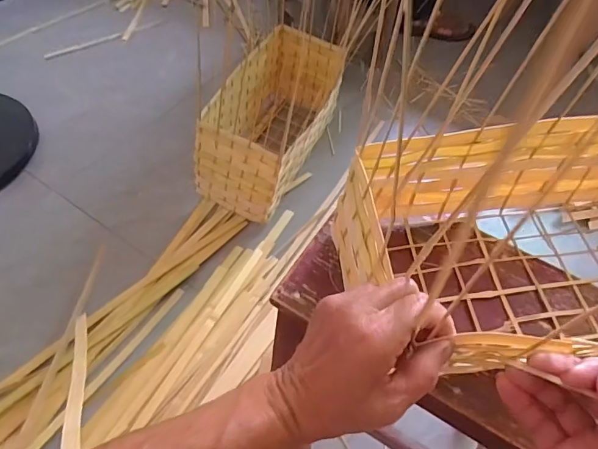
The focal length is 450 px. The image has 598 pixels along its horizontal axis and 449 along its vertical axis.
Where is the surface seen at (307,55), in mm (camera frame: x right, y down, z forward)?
(21, -425, 1126)

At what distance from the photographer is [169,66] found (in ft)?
4.41

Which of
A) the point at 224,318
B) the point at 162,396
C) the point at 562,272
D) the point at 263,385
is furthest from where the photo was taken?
the point at 224,318

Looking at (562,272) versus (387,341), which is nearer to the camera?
(387,341)

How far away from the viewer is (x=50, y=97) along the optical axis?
1211 mm

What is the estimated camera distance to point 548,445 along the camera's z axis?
29.2 cm

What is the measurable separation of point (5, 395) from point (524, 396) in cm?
75.3

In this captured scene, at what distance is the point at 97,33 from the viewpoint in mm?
1587

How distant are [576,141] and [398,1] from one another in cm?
93.3

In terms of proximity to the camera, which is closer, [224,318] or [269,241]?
[224,318]

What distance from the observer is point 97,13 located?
1.57 meters

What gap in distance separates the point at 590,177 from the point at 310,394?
0.46 metres

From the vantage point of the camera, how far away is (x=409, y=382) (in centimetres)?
29.1

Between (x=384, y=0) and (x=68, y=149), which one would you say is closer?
(x=68, y=149)

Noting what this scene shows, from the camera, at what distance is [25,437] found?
2.168 feet

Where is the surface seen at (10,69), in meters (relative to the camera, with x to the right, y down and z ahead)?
(-0.886, -0.476, 1.372)

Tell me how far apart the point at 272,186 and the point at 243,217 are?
5.75 inches

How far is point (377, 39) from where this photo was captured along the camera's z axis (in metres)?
1.32

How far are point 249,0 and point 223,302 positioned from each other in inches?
45.04

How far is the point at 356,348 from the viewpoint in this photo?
10.76 inches

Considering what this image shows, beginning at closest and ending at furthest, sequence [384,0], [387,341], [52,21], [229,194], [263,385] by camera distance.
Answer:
[387,341] < [263,385] < [229,194] < [384,0] < [52,21]

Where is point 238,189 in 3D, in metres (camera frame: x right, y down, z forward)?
(-0.127, -0.073, 0.936)

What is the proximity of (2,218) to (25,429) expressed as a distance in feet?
1.49
